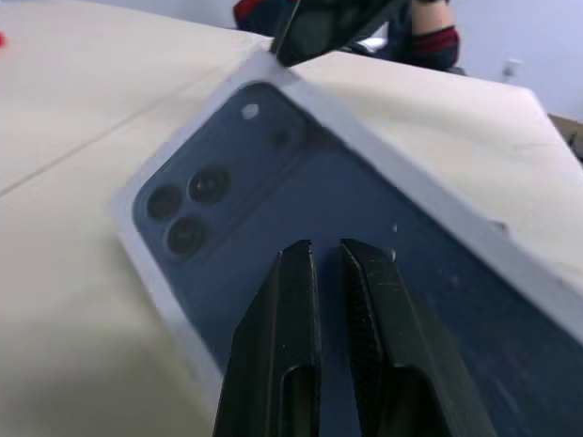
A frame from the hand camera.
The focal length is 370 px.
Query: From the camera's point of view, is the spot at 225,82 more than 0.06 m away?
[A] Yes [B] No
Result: A
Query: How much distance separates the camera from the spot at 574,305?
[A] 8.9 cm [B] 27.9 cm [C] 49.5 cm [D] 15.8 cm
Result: A
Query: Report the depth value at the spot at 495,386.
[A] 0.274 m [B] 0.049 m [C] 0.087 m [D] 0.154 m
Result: C
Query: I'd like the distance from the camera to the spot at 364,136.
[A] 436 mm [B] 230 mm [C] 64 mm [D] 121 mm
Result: D
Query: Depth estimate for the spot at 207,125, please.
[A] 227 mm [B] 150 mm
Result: B
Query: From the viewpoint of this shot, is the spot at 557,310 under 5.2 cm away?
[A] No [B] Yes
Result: A
